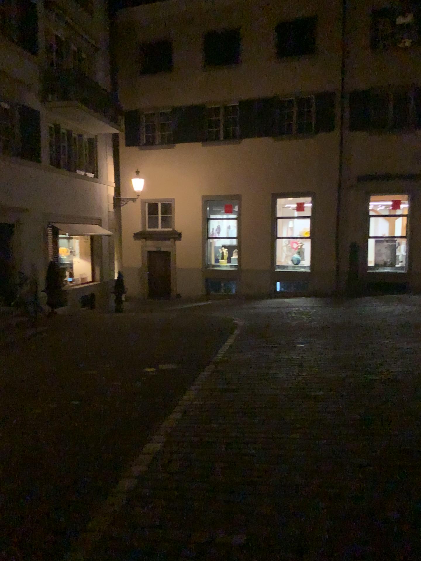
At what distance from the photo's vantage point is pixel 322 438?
3883mm

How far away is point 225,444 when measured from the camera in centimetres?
384

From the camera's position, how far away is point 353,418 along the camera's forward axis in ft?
14.0

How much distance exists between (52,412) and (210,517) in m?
2.39

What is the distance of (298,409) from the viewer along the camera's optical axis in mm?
4602

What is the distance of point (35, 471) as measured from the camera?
3406mm

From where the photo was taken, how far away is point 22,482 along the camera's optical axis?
3.23m

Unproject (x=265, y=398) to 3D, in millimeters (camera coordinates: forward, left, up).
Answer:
(4977, -595, -1331)

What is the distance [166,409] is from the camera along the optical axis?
4766mm

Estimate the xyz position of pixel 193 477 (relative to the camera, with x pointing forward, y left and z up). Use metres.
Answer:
(3.30, 0.12, -1.44)

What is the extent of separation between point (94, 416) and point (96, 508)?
67.7 inches

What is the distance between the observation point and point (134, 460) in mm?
3605

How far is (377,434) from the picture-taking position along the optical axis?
3908 mm

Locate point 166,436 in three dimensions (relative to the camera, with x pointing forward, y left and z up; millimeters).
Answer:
(4082, 376, -1418)
